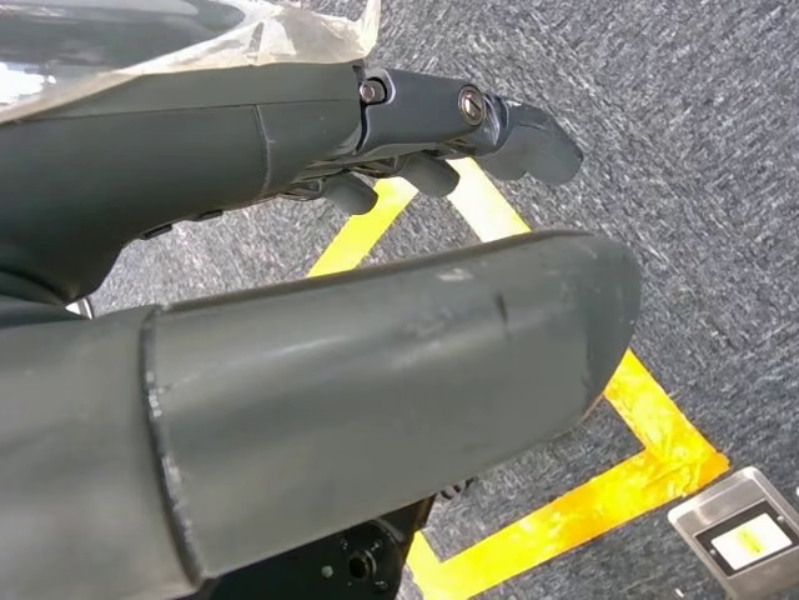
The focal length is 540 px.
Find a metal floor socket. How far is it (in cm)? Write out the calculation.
Location: (758, 546)
Endpoints: (710, 570), (792, 506)
Size in the image = √((792 - 710)² + (570 - 506)²) = 104 px
Actual size ≈ 11.6 cm
Depth = focal length · actual size / size in the image = 540 · 11.6 / 104 = 60.2 cm
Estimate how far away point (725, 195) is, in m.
0.549
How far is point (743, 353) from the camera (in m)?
0.563
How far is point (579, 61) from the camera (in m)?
0.609
